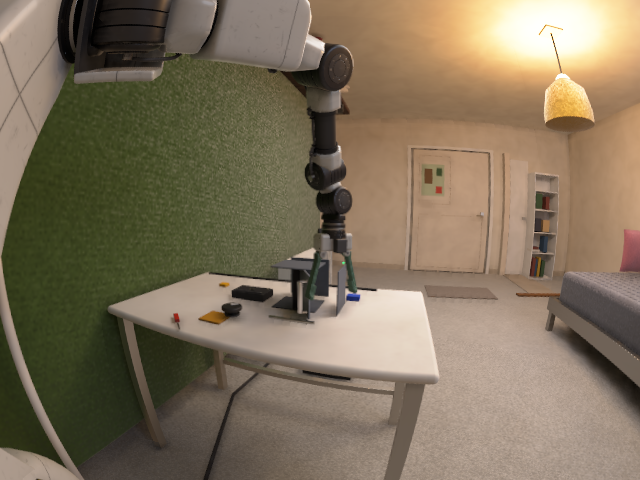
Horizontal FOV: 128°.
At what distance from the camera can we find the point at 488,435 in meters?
1.01

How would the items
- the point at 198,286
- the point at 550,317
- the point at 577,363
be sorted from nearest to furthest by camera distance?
1. the point at 198,286
2. the point at 577,363
3. the point at 550,317

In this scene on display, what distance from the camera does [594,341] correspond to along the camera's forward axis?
126.8 centimetres

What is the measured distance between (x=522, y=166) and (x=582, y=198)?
1293 millimetres

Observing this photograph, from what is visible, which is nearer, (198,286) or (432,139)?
(198,286)

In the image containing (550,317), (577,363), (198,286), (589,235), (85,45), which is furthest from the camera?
(589,235)

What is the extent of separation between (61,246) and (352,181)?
467.5 centimetres

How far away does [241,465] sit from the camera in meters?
0.92

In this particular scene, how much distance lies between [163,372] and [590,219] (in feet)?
18.72

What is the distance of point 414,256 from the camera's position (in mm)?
4778

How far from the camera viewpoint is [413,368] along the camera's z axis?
578 millimetres

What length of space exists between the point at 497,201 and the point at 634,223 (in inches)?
97.84

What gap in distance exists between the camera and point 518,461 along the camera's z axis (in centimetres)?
78.7

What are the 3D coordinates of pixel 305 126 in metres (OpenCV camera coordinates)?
(-0.157, -1.229, 2.923)

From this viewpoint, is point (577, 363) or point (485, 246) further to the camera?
point (485, 246)

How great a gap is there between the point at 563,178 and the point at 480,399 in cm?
485.2

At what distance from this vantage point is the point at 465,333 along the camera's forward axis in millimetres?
2239

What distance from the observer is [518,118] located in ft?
11.90

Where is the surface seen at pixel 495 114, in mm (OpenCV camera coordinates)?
(2834, -2027, 3696)

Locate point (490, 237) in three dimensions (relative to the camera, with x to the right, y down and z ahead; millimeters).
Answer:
(2965, -43, 4359)

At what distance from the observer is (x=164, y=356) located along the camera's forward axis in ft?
3.76

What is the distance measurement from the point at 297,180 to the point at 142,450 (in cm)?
254.2

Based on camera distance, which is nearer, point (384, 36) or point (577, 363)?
point (577, 363)
